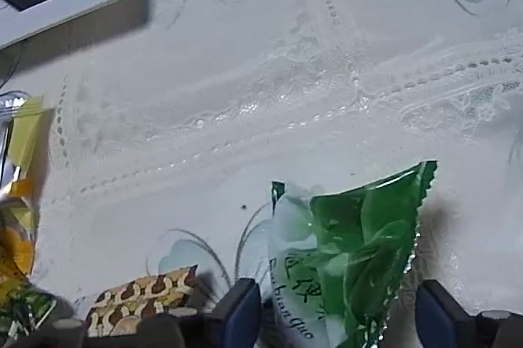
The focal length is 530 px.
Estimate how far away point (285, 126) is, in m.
0.200
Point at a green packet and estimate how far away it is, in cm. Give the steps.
Location: (343, 251)
Opposite edges: (269, 240), (404, 275)
Apparent size = √((404 − 269)² + (275 − 240)²) = 139 px
Real size ≈ 3.9 cm
Depth = focal length × real size ÷ apparent size = 530 × 3.9 ÷ 139 = 14.9 cm
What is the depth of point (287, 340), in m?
0.165
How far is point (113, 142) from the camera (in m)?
0.208
